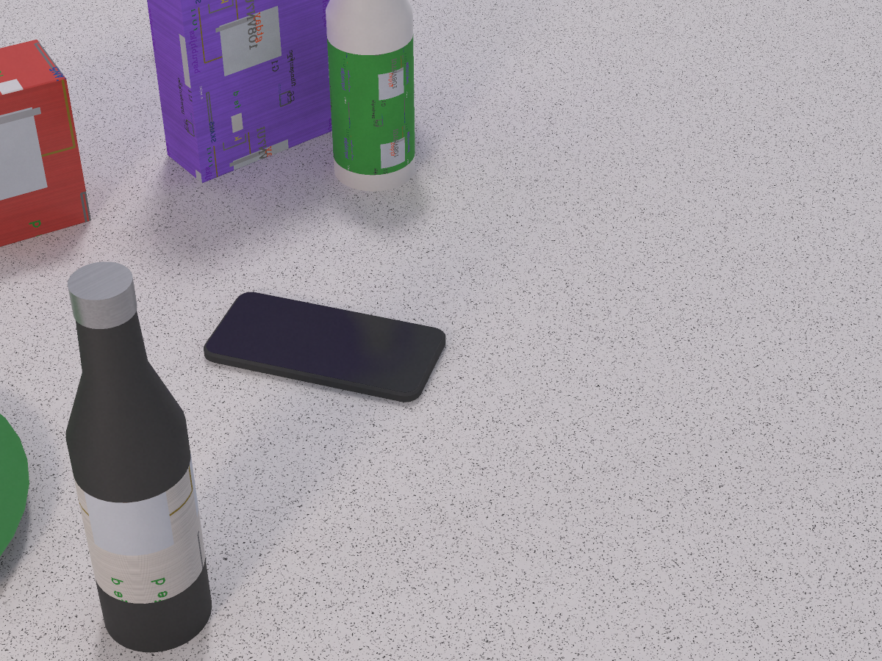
- Distance from camera: which is greater, the bottle seen at 133,474 or the phone seen at 326,346?
- the phone
- Tell me the distance from the viewpoint to point 707,81. Roughly is fine.
- Its depth is about 1322 millimetres.
- Say how far the bottle seen at 133,474 is from point 376,48. Roughly is fine.
- I'd say 465 millimetres.
